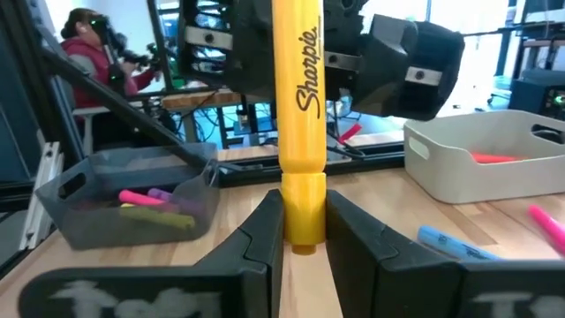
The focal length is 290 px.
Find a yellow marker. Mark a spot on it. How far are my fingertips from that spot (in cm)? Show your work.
Where the fingertips would meet: at (308, 205), depth ≈ 10.9 cm
Yellow marker: at (297, 13), depth ≈ 9.4 cm
Forward = object depth - fingertip depth = 9.4 - 10.9 = -1.5 cm
Right of the fingertips ≈ -0.5 cm
Down from the fingertips ≈ -6.5 cm
Straight-line distance = √(forward² + right² + down²) = √((-1.5)² + (-0.5)² + (-6.5)²) = 6.7 cm
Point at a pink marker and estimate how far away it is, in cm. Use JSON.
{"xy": [550, 225], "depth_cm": 30.5}
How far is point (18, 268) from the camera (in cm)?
33.0
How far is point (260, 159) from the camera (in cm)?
52.4
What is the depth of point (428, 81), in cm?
19.3
